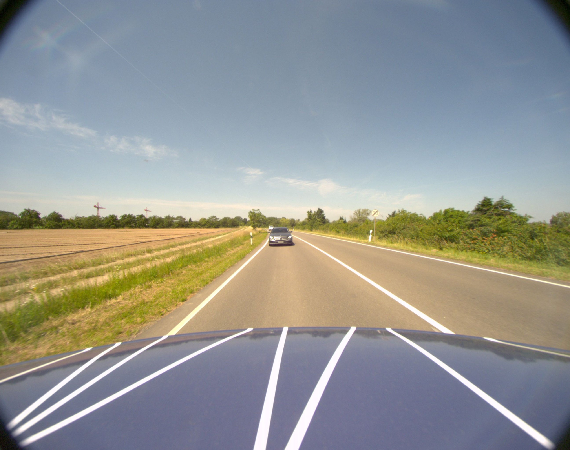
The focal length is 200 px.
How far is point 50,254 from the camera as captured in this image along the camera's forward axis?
1266 centimetres

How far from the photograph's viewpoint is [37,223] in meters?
68.8

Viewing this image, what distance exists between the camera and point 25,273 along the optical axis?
23.8 feet

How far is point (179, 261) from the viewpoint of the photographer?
339 inches

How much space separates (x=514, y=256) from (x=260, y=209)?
44.2m

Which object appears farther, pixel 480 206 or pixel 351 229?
pixel 480 206

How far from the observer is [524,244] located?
1011 centimetres

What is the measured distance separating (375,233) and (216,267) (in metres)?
16.7

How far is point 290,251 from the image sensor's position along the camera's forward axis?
12.4 m

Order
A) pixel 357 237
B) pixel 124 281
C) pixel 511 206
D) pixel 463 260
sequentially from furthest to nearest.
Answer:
pixel 511 206, pixel 357 237, pixel 463 260, pixel 124 281

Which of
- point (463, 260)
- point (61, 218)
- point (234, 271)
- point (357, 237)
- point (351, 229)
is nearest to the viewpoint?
point (234, 271)

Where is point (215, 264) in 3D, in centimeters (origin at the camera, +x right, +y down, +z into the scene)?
(-326, 174, 927)

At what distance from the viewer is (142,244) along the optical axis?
1802 cm

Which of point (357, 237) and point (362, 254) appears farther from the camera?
point (357, 237)

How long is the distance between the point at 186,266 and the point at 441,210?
226 ft

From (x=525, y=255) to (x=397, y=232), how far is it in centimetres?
953

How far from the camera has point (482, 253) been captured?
32.8 feet

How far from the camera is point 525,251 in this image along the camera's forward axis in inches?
339

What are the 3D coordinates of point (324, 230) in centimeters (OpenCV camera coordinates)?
(788, 66, 4077)

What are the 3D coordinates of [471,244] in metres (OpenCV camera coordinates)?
(10.10, 0.92, 10.92)

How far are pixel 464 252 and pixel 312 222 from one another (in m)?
39.4

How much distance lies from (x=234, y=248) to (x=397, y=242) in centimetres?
1304

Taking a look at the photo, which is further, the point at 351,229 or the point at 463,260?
the point at 351,229
